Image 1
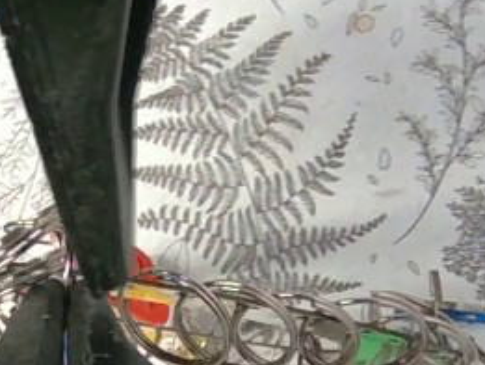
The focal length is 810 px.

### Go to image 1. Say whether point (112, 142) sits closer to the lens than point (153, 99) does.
Yes

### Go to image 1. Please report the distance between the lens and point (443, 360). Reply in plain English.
From where the picture was taken, point (443, 360) is about 12.3 inches away.

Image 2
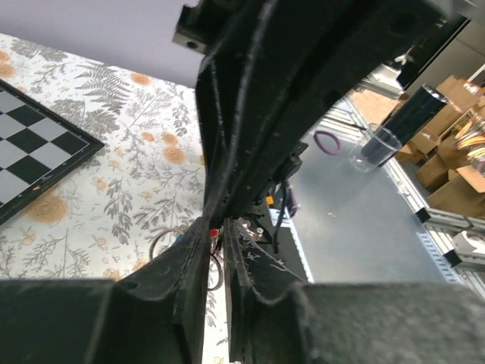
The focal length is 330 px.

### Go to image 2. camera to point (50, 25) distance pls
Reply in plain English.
The distance from the camera to point (50, 25) is 22.9 inches.

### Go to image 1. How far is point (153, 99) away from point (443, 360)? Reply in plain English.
The direct distance between point (153, 99) and point (443, 360) works out to 6.2 inches.

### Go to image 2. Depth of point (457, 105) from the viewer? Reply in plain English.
Point (457, 105) sits 139.2 inches from the camera.

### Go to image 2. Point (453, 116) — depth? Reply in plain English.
The distance from the camera to point (453, 116) comes out to 134.7 inches.

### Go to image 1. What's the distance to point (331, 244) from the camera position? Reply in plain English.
Point (331, 244) is at a depth of 13.0 inches.

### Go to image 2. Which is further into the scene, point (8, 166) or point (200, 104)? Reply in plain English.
Of point (8, 166) and point (200, 104), the camera is farther from point (8, 166).

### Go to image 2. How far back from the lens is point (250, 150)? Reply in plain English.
In camera coordinates, point (250, 150) has a depth of 5.2 inches.

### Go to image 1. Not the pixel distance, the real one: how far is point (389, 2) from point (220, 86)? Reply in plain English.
The straight-line distance between point (389, 2) and point (220, 86) is 3.0 inches.

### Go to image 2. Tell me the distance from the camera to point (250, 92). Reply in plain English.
Point (250, 92) lies at roughly 4.7 inches from the camera.

